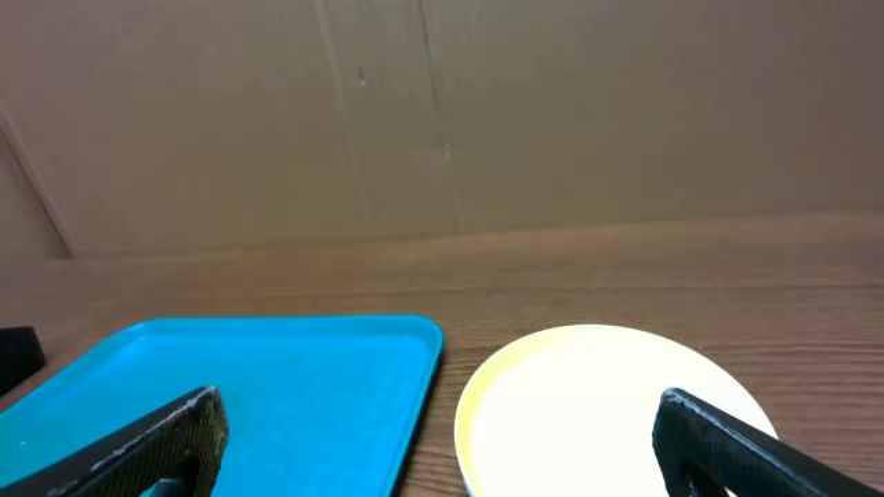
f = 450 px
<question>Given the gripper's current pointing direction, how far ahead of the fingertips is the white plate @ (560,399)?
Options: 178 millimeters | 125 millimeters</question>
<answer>178 millimeters</answer>
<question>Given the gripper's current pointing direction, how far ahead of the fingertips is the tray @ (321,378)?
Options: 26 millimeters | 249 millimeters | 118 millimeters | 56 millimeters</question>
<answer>249 millimeters</answer>
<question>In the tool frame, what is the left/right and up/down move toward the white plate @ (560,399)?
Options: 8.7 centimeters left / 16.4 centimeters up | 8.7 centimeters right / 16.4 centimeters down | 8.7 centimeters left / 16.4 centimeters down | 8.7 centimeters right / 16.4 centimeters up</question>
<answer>8.7 centimeters right / 16.4 centimeters down</answer>
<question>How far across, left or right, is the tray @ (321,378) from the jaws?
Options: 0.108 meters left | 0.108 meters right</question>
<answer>0.108 meters left</answer>
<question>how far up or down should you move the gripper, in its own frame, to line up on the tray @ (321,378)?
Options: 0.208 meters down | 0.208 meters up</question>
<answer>0.208 meters down</answer>
